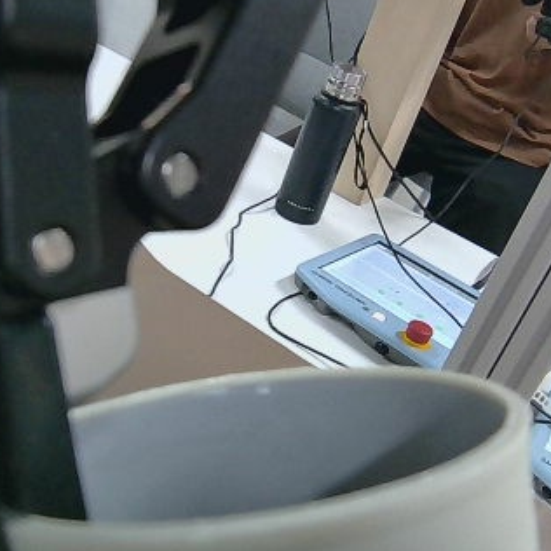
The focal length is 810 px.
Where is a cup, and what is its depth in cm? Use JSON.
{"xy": [307, 532], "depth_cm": 8.7}
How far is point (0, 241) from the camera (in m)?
0.095
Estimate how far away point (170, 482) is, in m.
0.157
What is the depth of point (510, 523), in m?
0.103
